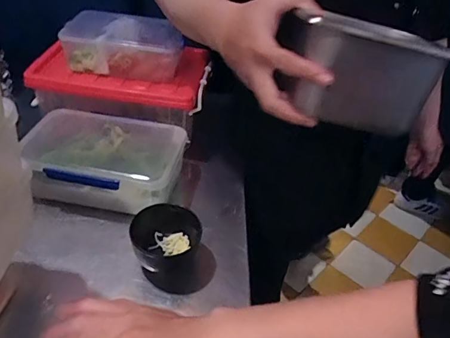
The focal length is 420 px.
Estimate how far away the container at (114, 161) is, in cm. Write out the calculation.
Endpoints: (21, 142), (182, 166)
Real span ≈ 27.5 cm
Span in the image = √((182 − 21)² + (166 − 142)²) = 163 px
Depth = focal length × real span ÷ span in the image = 420 × 27.5 ÷ 163 = 70.9 cm
